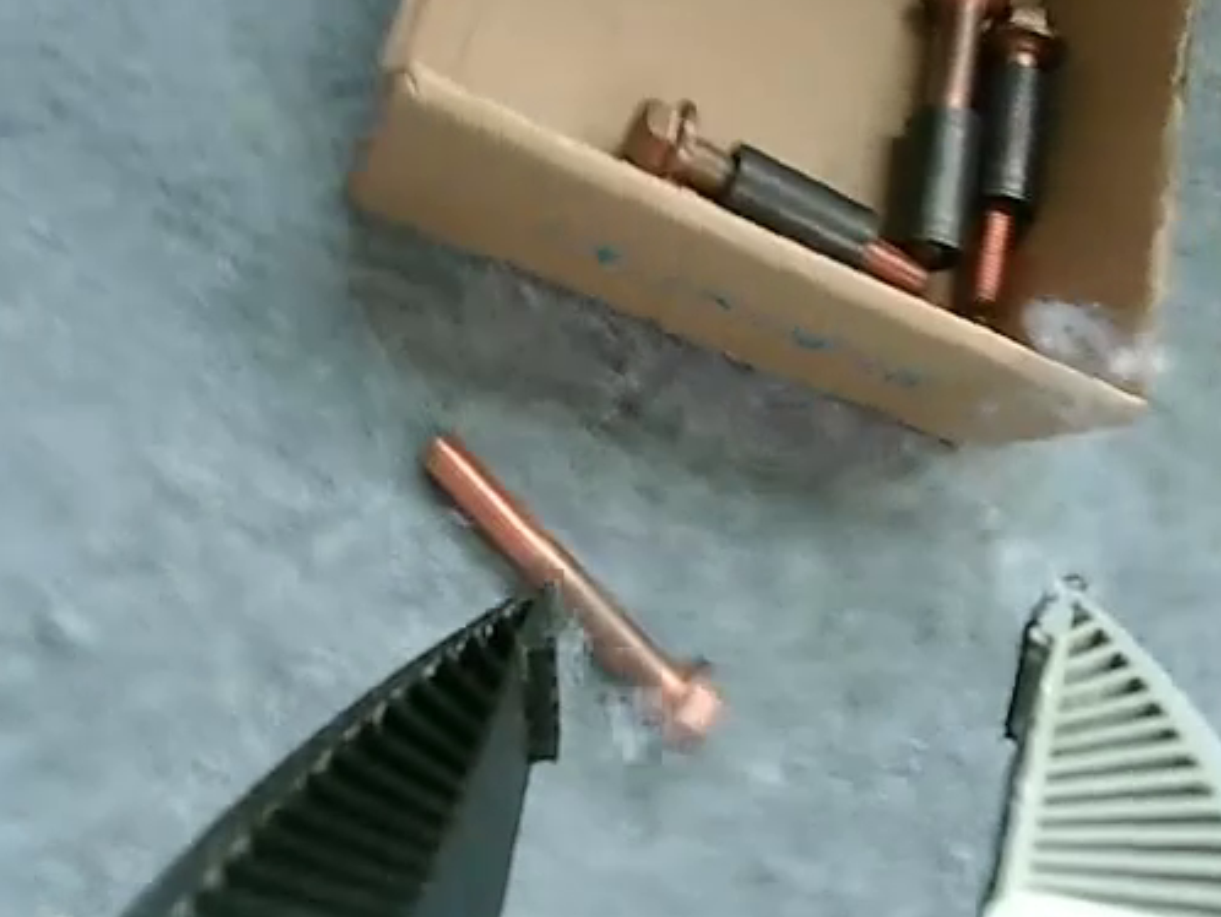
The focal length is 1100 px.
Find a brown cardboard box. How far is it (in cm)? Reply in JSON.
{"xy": [648, 258], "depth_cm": 20.0}
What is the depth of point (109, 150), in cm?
20.4
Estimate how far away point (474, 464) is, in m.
0.215
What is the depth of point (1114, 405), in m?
0.211
